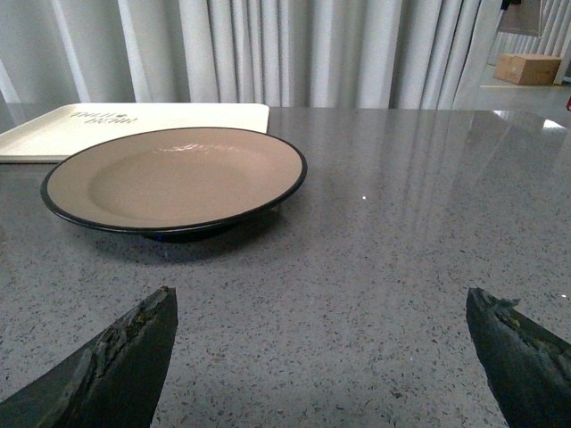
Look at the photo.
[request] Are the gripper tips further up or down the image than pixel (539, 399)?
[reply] up
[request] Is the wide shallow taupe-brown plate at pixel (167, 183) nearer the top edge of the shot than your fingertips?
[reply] yes
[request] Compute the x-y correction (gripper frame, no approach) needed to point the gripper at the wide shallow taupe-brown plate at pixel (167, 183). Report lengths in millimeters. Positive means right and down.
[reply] (-128, 79)
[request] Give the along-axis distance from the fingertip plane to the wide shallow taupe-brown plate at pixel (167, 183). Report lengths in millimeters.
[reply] 252
